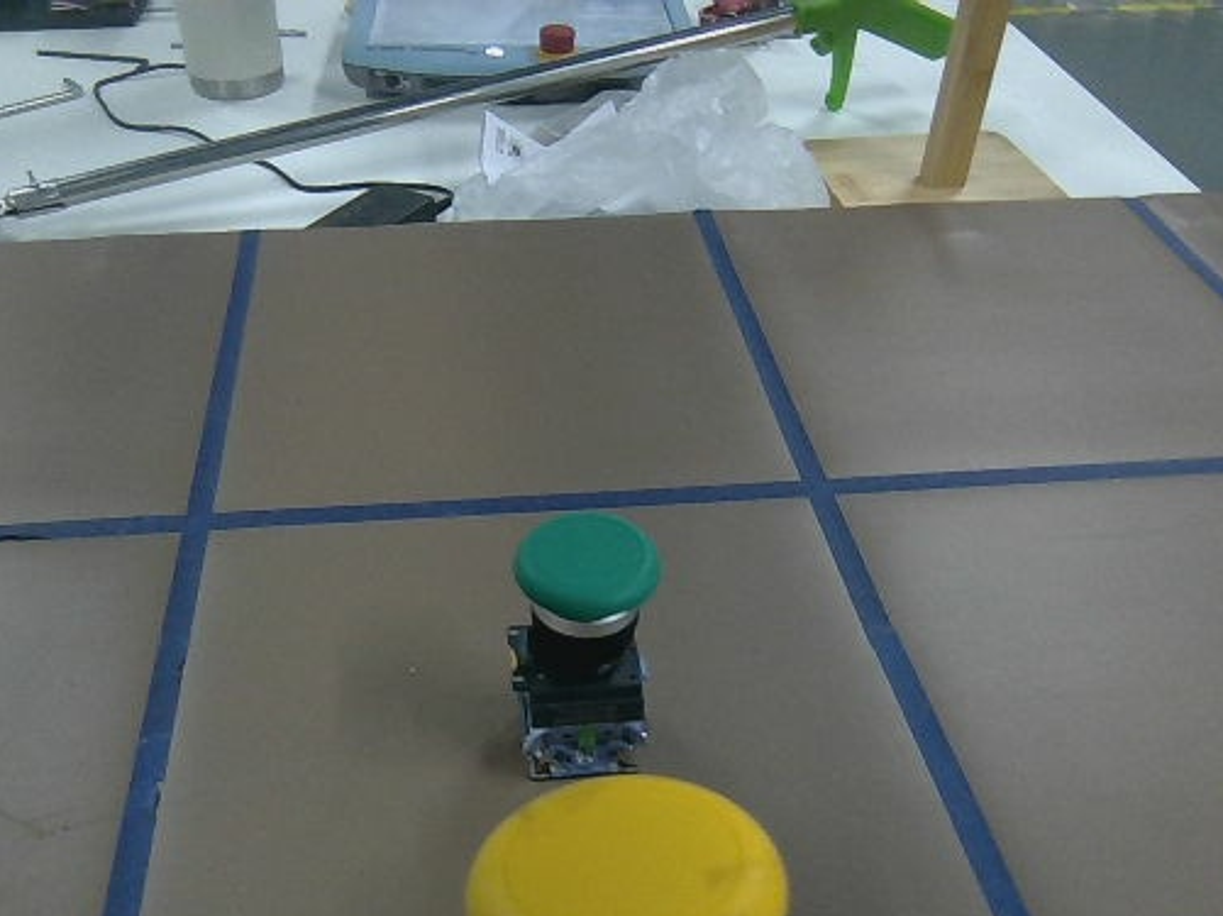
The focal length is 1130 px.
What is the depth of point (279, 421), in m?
0.472
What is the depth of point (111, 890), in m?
0.311
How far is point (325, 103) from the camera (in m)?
0.924
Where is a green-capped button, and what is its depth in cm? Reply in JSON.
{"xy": [584, 567], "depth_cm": 29.2}
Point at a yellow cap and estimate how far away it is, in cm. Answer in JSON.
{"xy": [628, 892], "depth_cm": 14.0}
